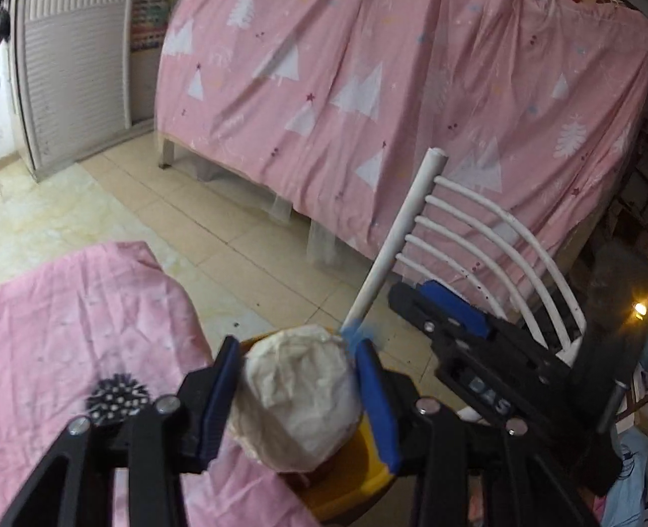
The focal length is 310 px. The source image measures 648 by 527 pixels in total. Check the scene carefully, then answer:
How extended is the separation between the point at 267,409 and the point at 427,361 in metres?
1.20

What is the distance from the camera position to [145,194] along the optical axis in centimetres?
143.7

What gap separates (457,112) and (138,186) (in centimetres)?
160.4

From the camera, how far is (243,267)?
128.0 centimetres

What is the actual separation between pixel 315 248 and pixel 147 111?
174.7cm

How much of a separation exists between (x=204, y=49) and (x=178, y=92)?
0.27m

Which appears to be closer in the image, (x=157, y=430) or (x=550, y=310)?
(x=157, y=430)

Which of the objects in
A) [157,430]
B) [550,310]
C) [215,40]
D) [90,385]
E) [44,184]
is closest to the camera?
[157,430]

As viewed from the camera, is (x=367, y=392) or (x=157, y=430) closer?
(x=157, y=430)

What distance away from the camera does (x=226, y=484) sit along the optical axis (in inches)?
6.01

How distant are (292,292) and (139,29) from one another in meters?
1.98

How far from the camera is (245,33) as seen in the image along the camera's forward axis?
102.3 centimetres

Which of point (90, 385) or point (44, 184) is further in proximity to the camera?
point (44, 184)

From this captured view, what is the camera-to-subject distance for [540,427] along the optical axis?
9.2 cm

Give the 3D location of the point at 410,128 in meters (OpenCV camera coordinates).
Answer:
(0.302, -0.462, 0.969)

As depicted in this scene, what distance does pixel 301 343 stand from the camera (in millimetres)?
105

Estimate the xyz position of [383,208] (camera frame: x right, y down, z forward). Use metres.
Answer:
(0.219, -0.201, 1.113)

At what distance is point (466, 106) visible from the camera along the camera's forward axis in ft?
3.00

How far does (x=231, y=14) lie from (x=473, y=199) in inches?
51.73

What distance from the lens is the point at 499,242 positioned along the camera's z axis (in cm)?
38.1

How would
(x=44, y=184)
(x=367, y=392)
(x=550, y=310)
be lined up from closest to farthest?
(x=367, y=392)
(x=550, y=310)
(x=44, y=184)

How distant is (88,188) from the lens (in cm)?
135.2

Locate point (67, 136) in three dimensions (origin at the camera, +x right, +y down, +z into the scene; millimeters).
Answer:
(-1591, -835, 1335)
